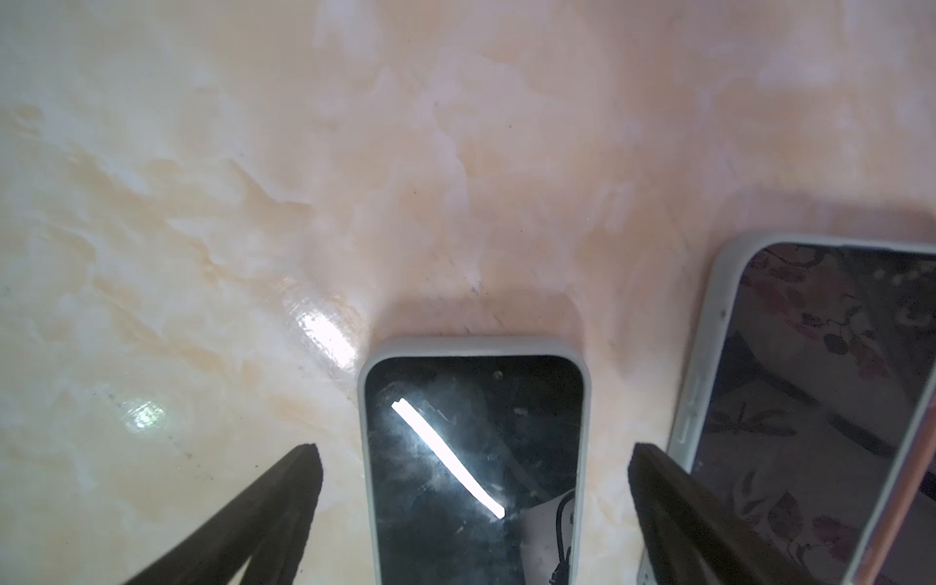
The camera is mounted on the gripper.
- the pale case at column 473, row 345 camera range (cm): 10.8
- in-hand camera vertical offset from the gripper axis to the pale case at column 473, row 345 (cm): 2.1 up
